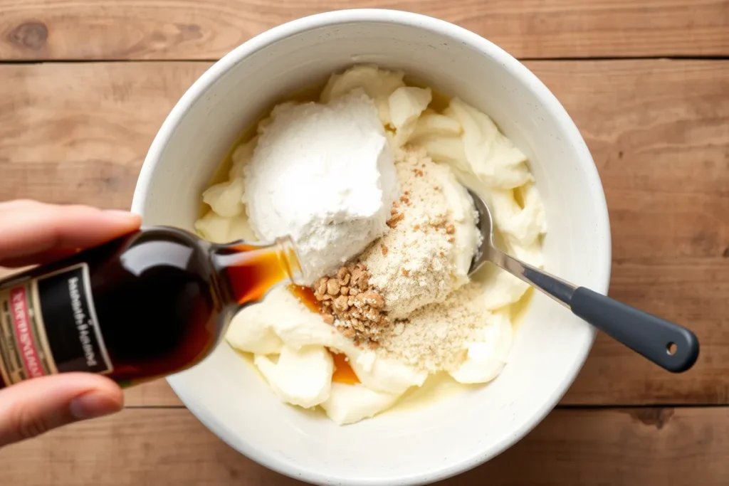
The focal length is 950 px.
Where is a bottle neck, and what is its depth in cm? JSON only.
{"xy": [255, 268], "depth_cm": 40.2}
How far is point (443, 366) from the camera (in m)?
0.479
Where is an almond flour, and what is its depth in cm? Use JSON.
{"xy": [415, 240], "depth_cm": 46.0}
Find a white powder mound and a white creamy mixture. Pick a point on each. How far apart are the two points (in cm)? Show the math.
White powder mound: at (322, 179), depth ≈ 45.1 cm
White creamy mixture: at (379, 223), depth ≈ 45.8 cm
Gap in the image plane ≈ 3.5 cm
Depth gap = 45.8 - 45.1 = 0.7 cm
Total distance = √(gap in the image plane² + depth gap²) = √(3.5² + 0.7²) = 3.6 cm
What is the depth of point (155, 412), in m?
0.504
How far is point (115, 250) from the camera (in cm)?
37.9
